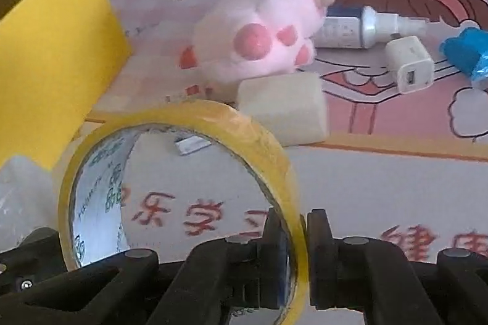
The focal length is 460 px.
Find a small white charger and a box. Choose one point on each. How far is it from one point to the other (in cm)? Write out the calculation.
Small white charger: pixel (411, 64), depth ≈ 29.8 cm
Box: pixel (0, 58), depth ≈ 27.7 cm
Offset across the image ≈ 28.4 cm
Depth offset = 29.8 - 27.7 = 2.1 cm
Total distance = √(offset across the image² + depth offset²) = √(28.4² + 2.1²) = 28.5 cm
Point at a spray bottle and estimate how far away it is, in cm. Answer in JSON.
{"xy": [358, 27], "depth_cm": 33.5}
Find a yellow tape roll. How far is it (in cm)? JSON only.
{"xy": [179, 181], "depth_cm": 30.0}
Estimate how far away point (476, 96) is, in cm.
30.0
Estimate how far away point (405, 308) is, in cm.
6.7
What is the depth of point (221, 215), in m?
0.28
